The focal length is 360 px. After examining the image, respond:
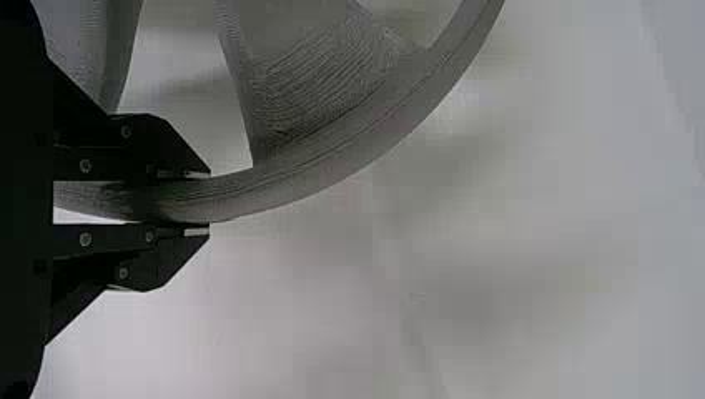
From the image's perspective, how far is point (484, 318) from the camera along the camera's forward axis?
264 millimetres

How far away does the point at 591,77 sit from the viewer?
306 mm

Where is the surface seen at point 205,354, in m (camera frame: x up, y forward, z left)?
(-0.102, 0.240, 0.100)

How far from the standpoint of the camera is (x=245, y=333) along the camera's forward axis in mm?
245

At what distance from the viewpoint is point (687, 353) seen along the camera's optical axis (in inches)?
11.20

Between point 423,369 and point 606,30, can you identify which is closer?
point 423,369

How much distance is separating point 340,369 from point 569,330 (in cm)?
17.7

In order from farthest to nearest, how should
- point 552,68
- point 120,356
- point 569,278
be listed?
point 552,68 → point 569,278 → point 120,356

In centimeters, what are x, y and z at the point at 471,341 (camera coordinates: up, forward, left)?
(-10.1, 26.1, -8.6)

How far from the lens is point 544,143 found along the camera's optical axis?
0.290m

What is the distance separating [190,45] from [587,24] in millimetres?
334

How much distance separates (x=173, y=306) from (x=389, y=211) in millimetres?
164

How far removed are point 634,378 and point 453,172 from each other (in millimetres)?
212

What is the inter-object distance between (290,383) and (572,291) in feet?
0.730

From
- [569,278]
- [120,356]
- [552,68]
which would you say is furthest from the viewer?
[552,68]

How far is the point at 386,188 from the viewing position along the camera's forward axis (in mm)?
270

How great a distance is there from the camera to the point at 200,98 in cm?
25.6

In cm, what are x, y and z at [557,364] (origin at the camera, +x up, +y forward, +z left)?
(-12.2, 26.7, -15.3)

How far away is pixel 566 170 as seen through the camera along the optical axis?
0.951ft

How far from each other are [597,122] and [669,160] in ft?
0.241

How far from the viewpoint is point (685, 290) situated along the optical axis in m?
0.292

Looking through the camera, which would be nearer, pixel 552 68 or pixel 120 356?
pixel 120 356

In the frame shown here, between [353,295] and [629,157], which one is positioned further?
[629,157]
